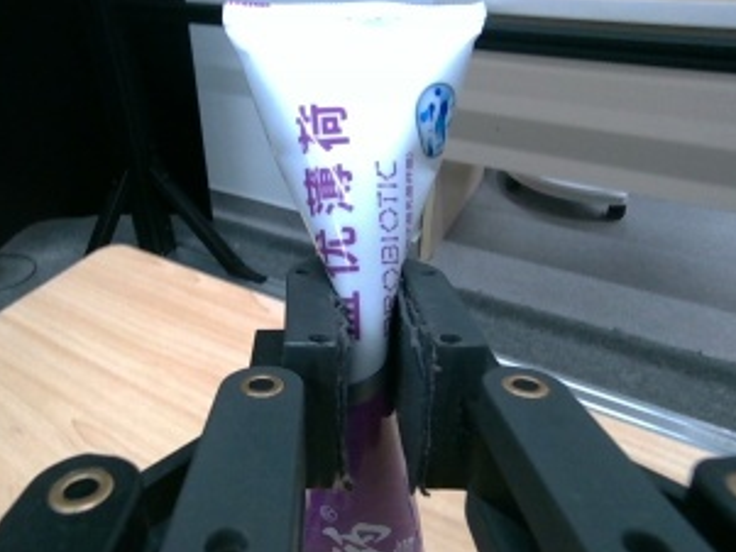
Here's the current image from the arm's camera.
Prompt: Compared with the spot at pixel (x=368, y=260), is the spot at pixel (x=177, y=321) closer to the camera?
A) No
B) Yes
Response: A

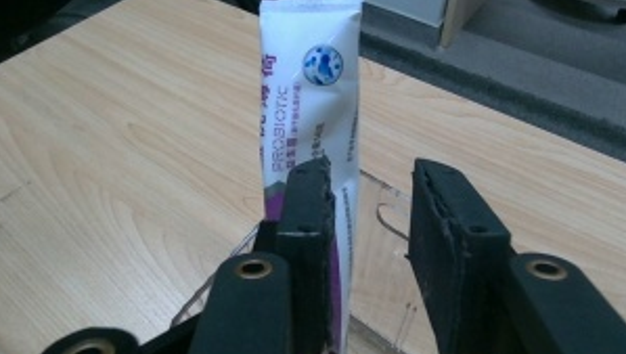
Prompt: Compared with the spot at pixel (x=583, y=156), is the spot at pixel (x=472, y=323) closer to the camera?
A) Yes
B) No
Response: A

